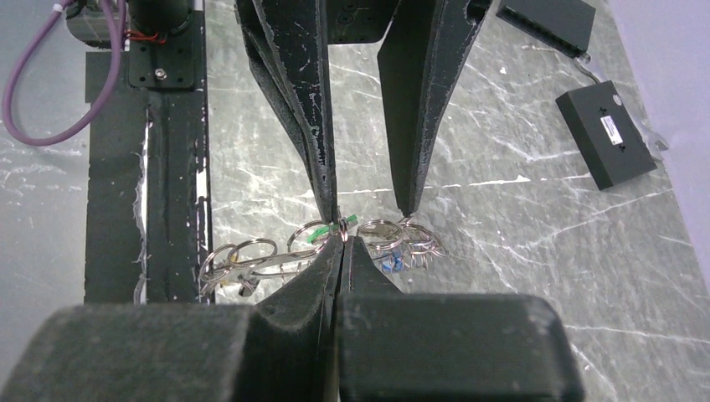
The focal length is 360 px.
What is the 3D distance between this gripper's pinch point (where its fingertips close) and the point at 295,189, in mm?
300

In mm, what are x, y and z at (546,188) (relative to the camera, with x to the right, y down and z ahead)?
(270, -16, 528)

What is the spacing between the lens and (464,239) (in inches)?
18.70

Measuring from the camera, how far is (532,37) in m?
0.60

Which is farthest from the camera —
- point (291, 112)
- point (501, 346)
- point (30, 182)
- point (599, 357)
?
point (599, 357)

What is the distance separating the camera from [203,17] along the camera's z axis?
1.530 feet

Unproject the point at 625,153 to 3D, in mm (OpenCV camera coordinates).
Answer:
(404, -70, 551)

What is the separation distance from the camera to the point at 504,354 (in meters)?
0.03

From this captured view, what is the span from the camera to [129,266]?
1.219 ft

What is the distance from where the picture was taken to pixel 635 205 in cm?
56.0

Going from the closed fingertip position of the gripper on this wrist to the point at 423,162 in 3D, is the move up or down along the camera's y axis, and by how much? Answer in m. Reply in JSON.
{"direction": "up", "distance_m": 0.033}

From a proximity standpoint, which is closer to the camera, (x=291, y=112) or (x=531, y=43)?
(x=291, y=112)

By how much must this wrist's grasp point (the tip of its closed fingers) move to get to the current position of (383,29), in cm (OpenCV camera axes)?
(1.5, -9.1, 0.6)

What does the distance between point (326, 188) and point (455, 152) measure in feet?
1.33

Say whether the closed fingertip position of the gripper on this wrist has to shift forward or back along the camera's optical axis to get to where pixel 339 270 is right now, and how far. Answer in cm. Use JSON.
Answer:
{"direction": "back", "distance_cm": 4.4}

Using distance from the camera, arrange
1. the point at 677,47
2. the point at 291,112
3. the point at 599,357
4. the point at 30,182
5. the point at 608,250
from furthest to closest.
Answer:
the point at 677,47 → the point at 608,250 → the point at 599,357 → the point at 30,182 → the point at 291,112

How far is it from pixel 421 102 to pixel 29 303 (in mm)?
426

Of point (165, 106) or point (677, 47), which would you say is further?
point (677, 47)

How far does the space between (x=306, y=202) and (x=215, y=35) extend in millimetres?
249

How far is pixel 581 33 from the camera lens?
59.9cm

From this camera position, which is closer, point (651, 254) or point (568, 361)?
point (568, 361)

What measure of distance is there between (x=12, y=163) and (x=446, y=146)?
500 mm

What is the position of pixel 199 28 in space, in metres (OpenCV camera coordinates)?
(-0.206, -0.218, 0.458)

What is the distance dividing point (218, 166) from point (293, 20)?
356 mm

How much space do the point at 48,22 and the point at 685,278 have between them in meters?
0.92

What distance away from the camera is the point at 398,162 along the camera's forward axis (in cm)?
15.0

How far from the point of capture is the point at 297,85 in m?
0.11
